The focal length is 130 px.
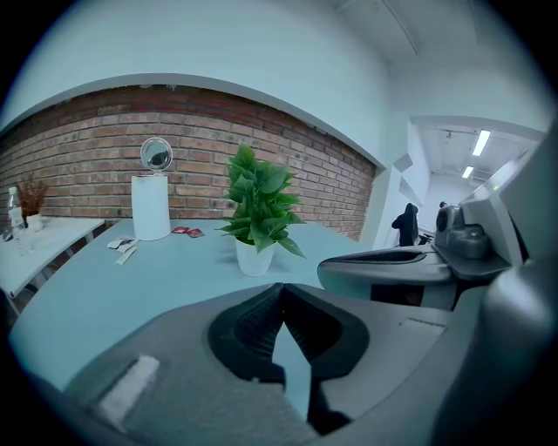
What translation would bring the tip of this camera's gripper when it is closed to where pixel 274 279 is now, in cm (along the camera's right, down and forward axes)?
(-2.3, 9.0, 19.8)

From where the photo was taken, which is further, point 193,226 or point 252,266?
point 193,226

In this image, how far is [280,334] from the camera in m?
0.177

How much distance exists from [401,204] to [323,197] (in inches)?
91.01

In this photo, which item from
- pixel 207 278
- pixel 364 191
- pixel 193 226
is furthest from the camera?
pixel 364 191

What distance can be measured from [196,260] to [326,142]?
1039 mm

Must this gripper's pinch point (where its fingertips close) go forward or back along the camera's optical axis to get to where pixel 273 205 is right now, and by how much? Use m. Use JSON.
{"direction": "forward", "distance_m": 0.163}

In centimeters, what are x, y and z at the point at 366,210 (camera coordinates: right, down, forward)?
(102.4, -12.9, 139.8)

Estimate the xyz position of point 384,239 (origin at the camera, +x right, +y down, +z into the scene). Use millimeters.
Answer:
(1340, 232, 1438)

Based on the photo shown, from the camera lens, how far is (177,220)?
21.27 inches

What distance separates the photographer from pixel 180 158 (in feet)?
1.628

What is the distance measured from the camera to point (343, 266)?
0.099 m

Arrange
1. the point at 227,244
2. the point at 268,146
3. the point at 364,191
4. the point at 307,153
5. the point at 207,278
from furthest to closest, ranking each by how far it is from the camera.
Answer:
the point at 364,191, the point at 307,153, the point at 268,146, the point at 227,244, the point at 207,278

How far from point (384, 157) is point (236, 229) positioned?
5.279 feet

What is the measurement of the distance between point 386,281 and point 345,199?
1.214m

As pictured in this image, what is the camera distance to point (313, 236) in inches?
25.83

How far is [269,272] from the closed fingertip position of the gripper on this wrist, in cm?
23.8

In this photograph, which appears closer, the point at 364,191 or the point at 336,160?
the point at 336,160

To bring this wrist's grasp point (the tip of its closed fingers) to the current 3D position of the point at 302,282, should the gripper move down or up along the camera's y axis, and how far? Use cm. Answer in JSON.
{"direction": "down", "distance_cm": 10.0}

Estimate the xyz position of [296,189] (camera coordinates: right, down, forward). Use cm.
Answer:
(10.3, -21.0, 84.7)

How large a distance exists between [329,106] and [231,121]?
0.589 m

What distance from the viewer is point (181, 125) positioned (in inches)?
17.60

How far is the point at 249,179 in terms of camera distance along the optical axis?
24.3 cm

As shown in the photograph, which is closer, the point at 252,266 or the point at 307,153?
the point at 252,266

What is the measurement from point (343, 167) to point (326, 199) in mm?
319

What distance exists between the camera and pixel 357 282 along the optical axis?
0.285 ft

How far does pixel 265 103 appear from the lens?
543 millimetres
